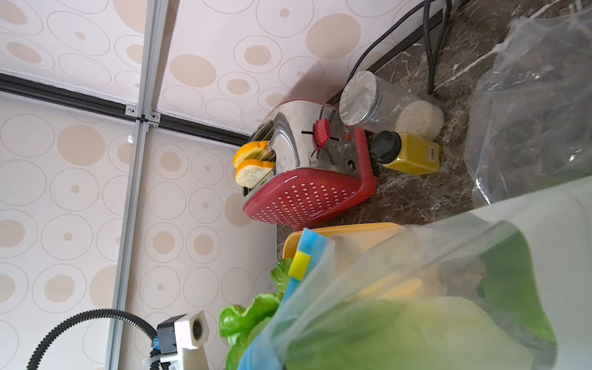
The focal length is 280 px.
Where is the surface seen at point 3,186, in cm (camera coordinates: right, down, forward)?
(-67.2, 0.1, 55.8)

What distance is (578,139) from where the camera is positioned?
1.118ft

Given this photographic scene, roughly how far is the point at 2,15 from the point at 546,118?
85.5cm

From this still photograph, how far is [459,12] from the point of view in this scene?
0.48m

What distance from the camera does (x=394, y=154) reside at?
412 mm

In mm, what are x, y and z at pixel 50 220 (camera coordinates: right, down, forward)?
(-588, 78, 592)

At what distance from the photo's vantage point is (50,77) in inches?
24.32

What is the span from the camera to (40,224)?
1.902 feet

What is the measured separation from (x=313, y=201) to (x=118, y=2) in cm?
47.7

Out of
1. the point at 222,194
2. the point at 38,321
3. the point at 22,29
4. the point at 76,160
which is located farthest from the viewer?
the point at 222,194

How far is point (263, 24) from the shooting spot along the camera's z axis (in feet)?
1.79

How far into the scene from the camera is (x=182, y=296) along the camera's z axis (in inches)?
28.28

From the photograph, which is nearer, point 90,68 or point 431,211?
point 431,211

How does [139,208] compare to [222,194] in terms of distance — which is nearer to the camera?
[139,208]

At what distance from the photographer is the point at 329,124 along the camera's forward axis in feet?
1.76

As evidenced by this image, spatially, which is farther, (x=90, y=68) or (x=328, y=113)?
(x=90, y=68)

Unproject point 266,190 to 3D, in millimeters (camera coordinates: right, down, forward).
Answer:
(-60, 11, 526)

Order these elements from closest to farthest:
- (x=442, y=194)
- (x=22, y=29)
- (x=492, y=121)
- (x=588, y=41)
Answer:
(x=588, y=41) < (x=492, y=121) < (x=442, y=194) < (x=22, y=29)

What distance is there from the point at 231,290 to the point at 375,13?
2.361 ft

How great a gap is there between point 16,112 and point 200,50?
484mm

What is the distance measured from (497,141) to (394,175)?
0.15 meters

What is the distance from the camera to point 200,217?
31.58 inches

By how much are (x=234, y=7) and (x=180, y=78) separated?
0.769 ft
